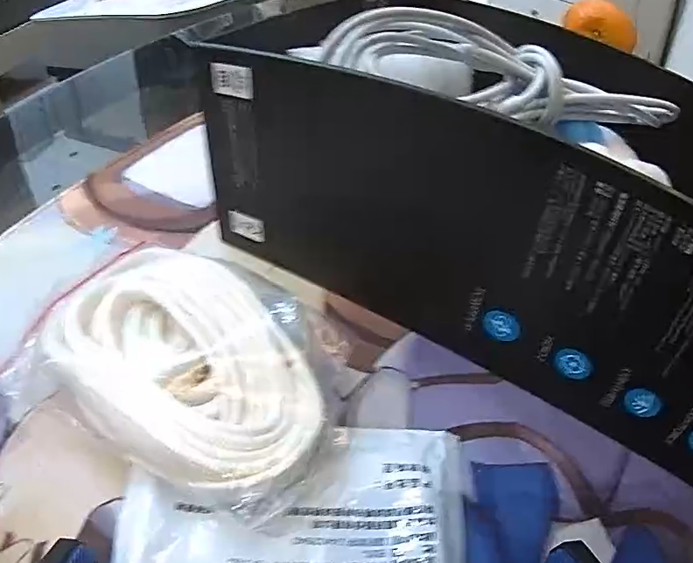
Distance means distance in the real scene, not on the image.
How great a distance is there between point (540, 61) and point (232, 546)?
0.155 m

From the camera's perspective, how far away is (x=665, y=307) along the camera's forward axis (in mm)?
102

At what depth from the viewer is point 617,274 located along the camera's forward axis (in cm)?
10.6

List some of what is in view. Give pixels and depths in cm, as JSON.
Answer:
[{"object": "black open box", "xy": [516, 247], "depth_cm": 11.9}]

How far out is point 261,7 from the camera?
48.1cm

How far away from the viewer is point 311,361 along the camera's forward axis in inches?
4.91

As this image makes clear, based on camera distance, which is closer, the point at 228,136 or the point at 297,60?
the point at 297,60

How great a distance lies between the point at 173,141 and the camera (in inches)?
9.69

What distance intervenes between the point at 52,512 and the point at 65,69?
1.261m

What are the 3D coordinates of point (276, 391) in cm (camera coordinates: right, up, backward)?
(-1.6, -2.4, -11.8)

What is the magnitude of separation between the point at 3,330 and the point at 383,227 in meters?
0.128

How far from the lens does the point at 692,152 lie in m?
0.174

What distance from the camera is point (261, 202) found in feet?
0.527

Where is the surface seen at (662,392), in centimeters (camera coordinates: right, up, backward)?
(7.8, -2.3, -11.3)

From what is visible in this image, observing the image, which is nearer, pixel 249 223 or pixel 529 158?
pixel 529 158

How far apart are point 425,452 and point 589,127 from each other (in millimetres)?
113

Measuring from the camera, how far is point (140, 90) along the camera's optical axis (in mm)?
314

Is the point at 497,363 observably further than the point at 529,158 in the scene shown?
Yes
